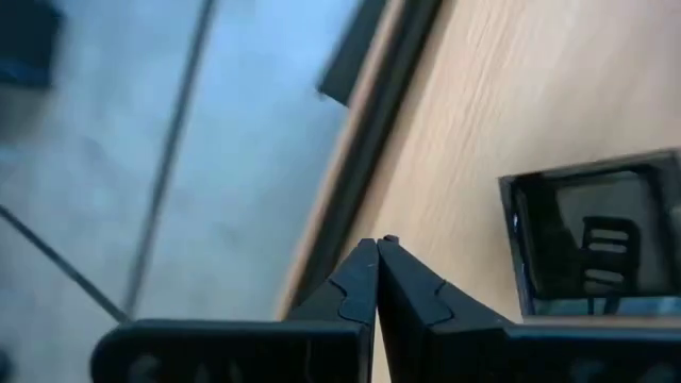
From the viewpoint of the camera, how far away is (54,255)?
5.720 feet

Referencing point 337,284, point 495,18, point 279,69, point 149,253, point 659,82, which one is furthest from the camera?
point 149,253

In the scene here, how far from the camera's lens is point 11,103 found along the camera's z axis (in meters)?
1.712

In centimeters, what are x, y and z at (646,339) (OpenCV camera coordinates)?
(3.0, 1.4, 3.3)

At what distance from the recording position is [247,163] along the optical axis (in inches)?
47.30

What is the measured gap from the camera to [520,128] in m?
0.171

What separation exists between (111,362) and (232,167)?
1.261 meters

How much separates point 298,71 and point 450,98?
3.313 ft

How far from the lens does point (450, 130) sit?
18.7 centimetres

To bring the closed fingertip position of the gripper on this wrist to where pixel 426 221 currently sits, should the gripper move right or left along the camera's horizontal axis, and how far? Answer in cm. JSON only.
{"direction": "right", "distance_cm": 3.6}

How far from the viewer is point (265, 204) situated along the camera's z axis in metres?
1.168

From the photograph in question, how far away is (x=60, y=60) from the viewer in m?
1.701

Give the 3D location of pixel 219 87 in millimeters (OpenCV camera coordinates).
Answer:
(-456, -394, 1263)

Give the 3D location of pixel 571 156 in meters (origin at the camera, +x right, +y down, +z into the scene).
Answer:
(0.108, -0.018, 0.162)

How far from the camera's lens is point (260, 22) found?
1186mm

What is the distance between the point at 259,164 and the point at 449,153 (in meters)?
1.055

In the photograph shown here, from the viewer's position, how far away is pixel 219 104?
1.262 m

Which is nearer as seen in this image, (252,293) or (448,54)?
(448,54)

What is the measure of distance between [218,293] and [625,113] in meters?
1.309

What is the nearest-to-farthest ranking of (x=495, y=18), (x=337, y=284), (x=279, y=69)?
1. (x=337, y=284)
2. (x=495, y=18)
3. (x=279, y=69)

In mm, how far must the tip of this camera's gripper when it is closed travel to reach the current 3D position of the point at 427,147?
102

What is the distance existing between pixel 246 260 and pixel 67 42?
4.894ft

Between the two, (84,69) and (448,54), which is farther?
(84,69)

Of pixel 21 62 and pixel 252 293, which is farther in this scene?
pixel 21 62

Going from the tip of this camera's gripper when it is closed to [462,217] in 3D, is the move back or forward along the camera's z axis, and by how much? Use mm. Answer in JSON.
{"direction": "forward", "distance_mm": 75}

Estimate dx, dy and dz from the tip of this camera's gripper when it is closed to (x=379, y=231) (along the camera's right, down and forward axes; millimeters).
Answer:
(11, 3, 97)

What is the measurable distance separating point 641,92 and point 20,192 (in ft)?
8.387
